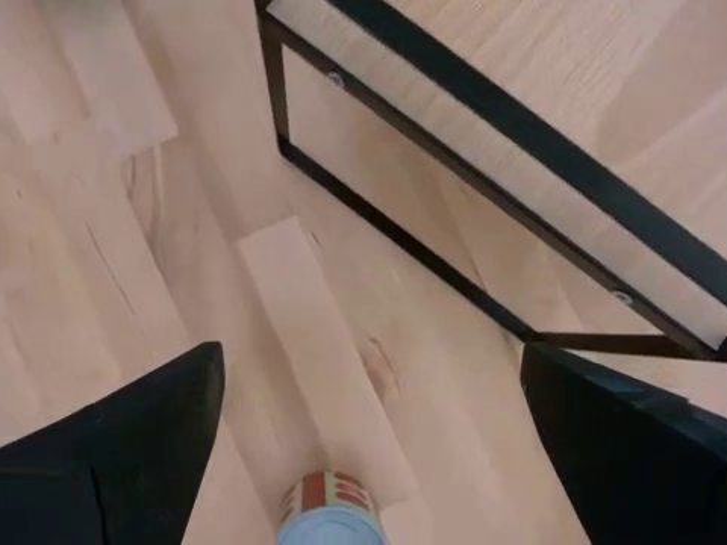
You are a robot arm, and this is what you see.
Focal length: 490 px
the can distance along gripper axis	9.2 centimetres
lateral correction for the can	left by 1.3 centimetres
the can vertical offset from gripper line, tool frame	down by 14.2 centimetres
